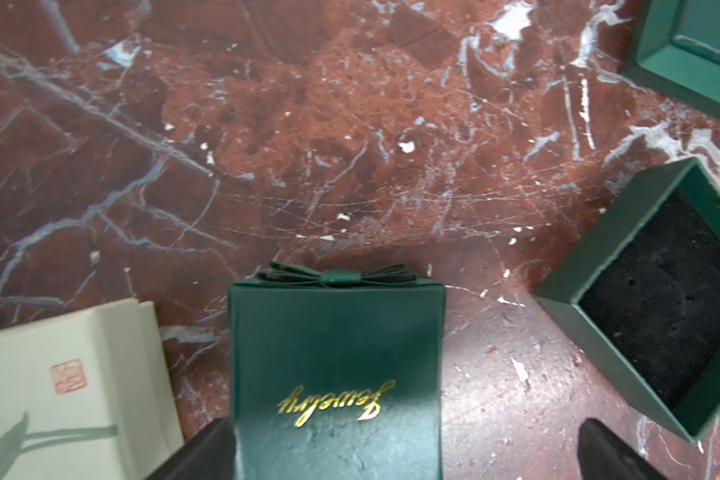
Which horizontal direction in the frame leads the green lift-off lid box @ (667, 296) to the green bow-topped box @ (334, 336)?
Left.
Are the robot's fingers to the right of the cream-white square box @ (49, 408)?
Yes.
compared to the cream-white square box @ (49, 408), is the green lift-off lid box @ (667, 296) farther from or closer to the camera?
Farther.
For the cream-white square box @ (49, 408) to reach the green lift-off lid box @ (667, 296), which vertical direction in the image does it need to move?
Up.
